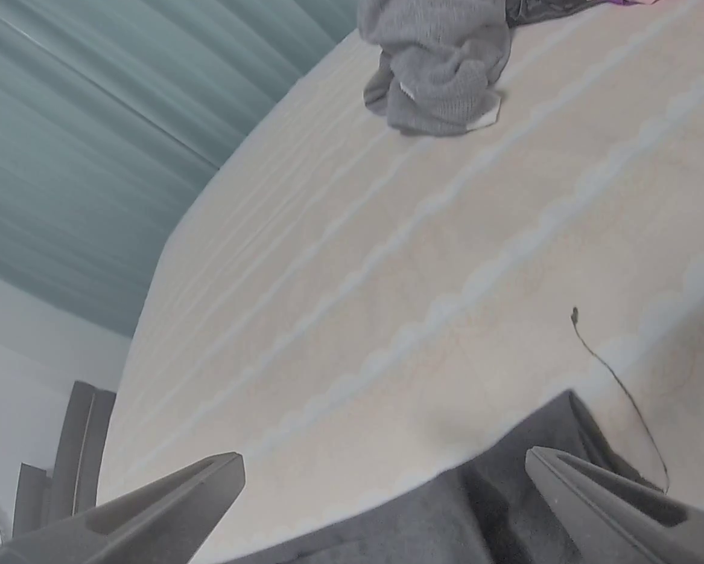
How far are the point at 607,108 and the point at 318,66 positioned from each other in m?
0.973

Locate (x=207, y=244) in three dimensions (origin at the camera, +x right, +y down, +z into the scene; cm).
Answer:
(-31.8, -8.4, 65.8)

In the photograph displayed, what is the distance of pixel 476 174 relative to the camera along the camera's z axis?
203mm

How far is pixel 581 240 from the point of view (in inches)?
5.22

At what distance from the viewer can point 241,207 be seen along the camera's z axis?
1.926 ft

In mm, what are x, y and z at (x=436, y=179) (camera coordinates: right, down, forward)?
(64, -79, 229)

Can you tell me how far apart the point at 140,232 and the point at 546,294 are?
1980 millimetres

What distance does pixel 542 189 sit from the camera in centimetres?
16.2

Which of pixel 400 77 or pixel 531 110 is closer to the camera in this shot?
pixel 531 110

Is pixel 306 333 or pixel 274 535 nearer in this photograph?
pixel 274 535

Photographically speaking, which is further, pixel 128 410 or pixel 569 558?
pixel 128 410

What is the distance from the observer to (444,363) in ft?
0.517

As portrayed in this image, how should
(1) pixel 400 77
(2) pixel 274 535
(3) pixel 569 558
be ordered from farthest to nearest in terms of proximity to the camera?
(1) pixel 400 77
(2) pixel 274 535
(3) pixel 569 558

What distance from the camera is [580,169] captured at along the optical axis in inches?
5.82

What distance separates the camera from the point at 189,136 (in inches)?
51.73

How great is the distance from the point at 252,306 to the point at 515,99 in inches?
12.83

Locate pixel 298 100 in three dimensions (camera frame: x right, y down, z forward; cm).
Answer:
(-14.6, -48.1, 77.1)

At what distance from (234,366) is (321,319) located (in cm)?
13.6

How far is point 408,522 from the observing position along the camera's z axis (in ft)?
0.380

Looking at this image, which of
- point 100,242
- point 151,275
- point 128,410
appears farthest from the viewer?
point 151,275

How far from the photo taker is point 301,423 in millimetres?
210

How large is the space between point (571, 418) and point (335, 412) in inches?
5.54

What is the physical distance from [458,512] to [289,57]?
1521mm
